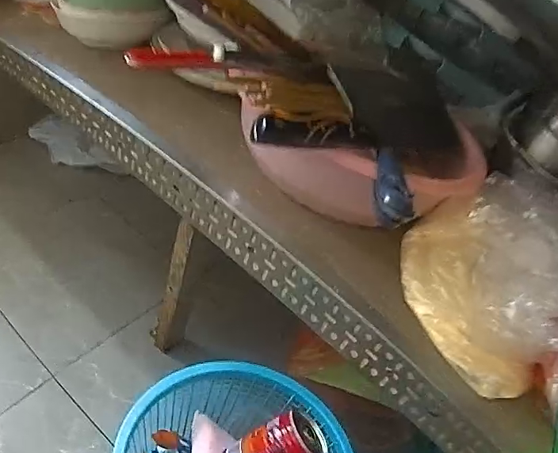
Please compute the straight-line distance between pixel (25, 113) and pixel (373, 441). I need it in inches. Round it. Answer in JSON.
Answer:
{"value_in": 37}
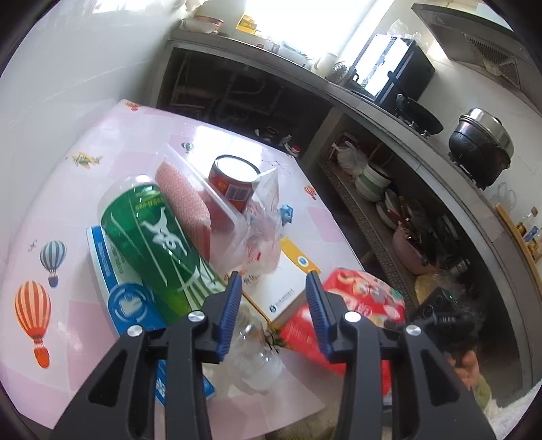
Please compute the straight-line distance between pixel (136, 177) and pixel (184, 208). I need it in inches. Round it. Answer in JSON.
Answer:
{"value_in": 2}
